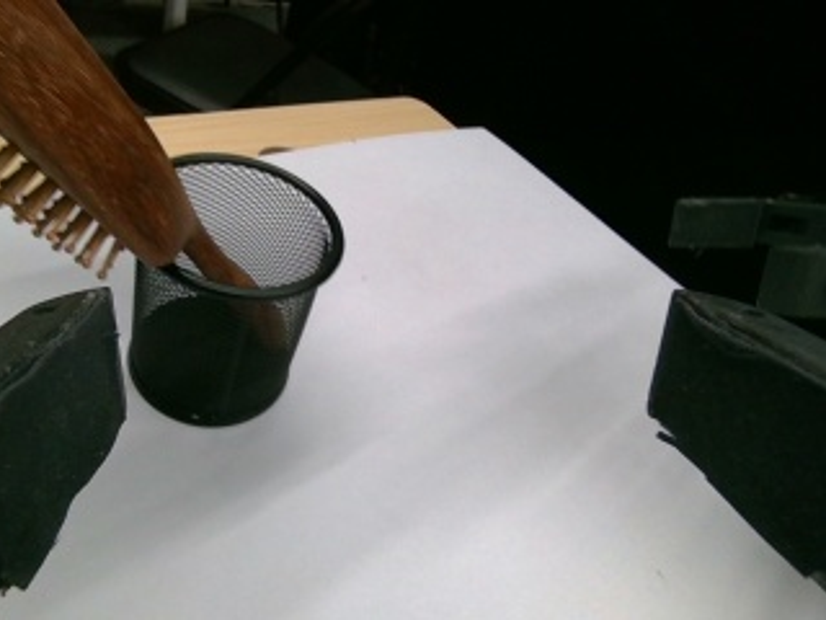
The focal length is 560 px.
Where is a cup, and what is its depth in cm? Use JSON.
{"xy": [215, 331], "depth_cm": 22.6}
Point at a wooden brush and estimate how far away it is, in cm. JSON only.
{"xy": [63, 153], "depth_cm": 14.4}
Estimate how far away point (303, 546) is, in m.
0.248
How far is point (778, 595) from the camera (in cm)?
30.8
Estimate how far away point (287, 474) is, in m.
0.270
